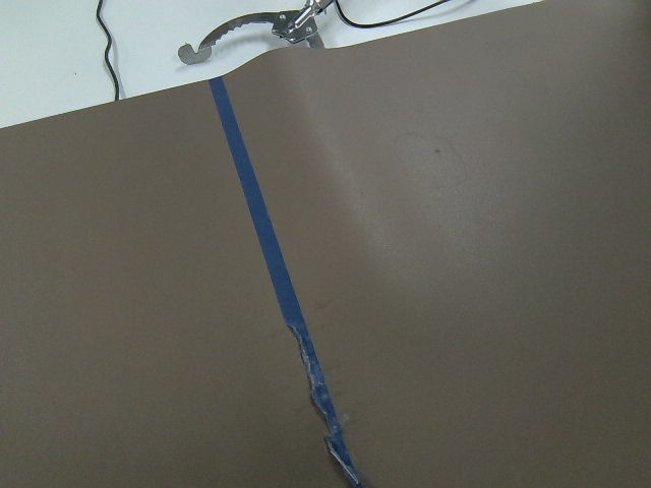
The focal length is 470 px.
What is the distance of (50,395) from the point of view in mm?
233

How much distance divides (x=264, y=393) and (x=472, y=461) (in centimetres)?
10.1

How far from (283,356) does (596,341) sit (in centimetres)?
16.0

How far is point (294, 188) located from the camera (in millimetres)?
292

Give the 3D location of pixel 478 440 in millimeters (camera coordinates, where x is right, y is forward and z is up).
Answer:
(71, 219, -90)

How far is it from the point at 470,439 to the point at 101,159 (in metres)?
0.27

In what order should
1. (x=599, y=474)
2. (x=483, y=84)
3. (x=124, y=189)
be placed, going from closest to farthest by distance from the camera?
(x=599, y=474) < (x=124, y=189) < (x=483, y=84)

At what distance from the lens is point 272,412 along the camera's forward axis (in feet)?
0.74

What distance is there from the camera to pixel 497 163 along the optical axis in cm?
30.0

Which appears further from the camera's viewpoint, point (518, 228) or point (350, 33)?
point (350, 33)

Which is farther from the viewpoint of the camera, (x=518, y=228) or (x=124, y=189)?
(x=124, y=189)

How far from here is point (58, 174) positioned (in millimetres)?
302

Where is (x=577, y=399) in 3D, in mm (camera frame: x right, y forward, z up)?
(121, 227, -73)

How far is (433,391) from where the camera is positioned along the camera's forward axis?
9.05 inches

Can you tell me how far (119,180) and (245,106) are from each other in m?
0.10

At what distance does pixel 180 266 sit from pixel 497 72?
25.9cm

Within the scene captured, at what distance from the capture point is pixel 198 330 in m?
0.25

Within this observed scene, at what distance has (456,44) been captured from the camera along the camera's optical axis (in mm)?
358

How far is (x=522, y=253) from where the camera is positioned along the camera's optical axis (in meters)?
0.27

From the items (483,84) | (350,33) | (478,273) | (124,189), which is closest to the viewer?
(478,273)

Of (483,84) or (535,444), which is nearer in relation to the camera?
(535,444)

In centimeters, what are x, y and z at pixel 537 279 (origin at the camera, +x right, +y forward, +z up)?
(11.6, 25.9, -1.8)

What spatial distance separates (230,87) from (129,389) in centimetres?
21.2
